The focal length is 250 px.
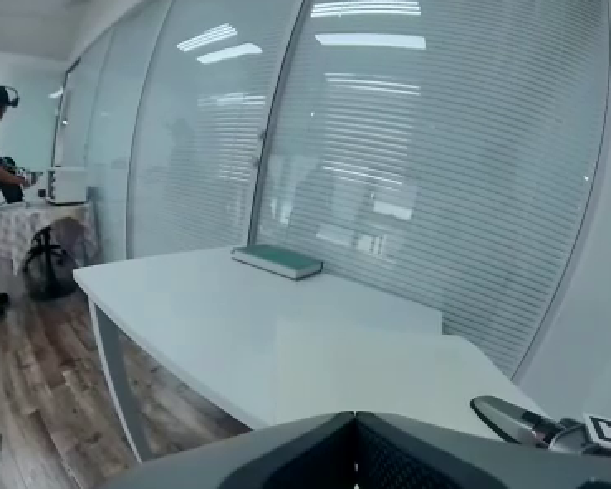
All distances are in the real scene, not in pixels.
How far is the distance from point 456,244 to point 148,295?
0.789 metres

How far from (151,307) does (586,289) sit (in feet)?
3.530

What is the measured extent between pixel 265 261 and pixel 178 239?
742mm

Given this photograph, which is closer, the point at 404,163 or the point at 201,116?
the point at 404,163

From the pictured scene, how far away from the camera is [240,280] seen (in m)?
0.648

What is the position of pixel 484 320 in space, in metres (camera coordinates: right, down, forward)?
(0.537, 0.218, 0.606)

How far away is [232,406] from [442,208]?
0.707 meters

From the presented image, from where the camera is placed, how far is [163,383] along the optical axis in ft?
3.587

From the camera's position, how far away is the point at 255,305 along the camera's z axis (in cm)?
52.5

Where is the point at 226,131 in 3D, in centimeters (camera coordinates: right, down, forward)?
(-34.4, -48.2, 106.1)

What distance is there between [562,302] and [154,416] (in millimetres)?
1605

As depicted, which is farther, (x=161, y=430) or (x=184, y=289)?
(x=161, y=430)

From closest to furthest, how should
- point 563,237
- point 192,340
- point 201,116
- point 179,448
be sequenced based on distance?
point 192,340 → point 563,237 → point 179,448 → point 201,116

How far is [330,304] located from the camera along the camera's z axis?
1.962ft

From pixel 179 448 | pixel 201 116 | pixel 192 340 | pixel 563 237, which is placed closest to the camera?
pixel 192 340

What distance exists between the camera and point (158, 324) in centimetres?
39.5

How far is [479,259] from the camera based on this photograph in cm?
61.6

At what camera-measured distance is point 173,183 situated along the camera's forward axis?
1271 millimetres

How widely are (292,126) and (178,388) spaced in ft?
4.192

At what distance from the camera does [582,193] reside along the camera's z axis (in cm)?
45.2

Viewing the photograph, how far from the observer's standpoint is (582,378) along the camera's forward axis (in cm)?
39.7

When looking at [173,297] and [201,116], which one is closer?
[173,297]

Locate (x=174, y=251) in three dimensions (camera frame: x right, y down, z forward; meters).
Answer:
(-0.692, 0.019, 1.301)
